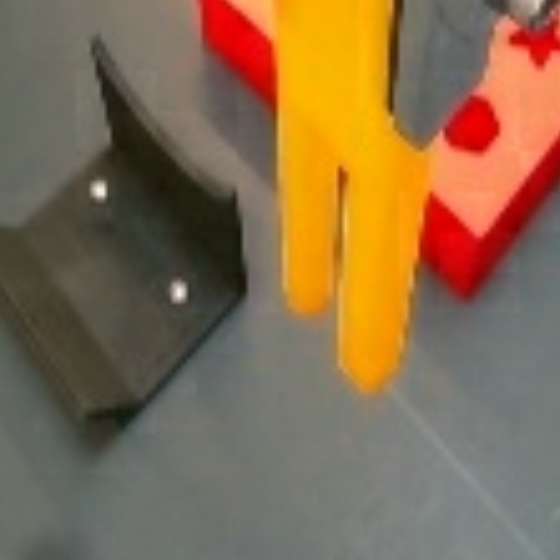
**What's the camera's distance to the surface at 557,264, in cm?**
Around 45.9 cm

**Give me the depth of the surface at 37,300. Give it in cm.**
Around 43.3 cm

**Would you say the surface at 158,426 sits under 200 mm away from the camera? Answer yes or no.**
No

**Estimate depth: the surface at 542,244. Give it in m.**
Around 0.465 m

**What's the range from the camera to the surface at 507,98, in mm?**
Around 444 mm

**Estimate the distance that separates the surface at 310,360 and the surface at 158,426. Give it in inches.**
Around 3.4 in

